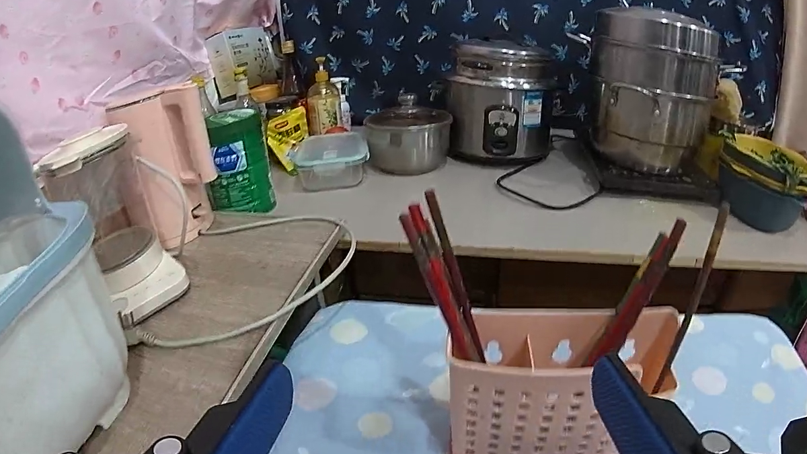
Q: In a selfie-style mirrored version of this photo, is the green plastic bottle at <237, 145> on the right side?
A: Yes.
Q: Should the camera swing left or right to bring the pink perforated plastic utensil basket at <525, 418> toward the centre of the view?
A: Right.
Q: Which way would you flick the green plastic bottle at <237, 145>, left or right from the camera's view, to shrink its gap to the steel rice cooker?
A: Right.
